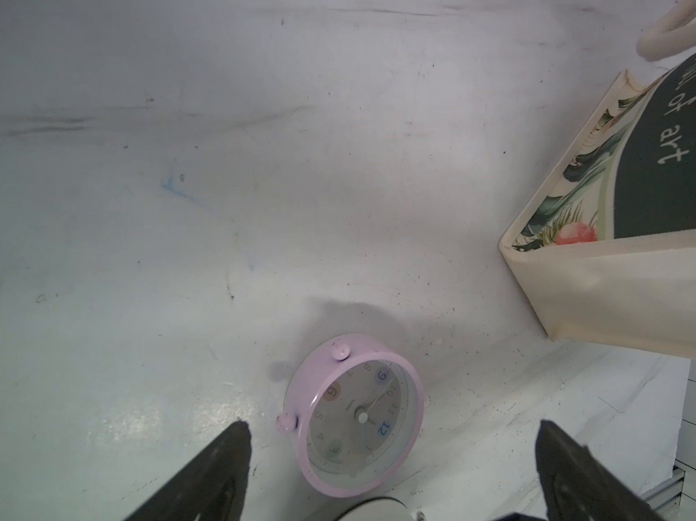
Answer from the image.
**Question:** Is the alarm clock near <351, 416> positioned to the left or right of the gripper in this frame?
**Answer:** left

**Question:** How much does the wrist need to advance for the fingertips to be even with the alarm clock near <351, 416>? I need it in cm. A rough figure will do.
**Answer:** 6

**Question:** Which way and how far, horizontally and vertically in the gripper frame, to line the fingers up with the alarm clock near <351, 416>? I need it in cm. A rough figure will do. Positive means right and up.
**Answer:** [-2, -7]

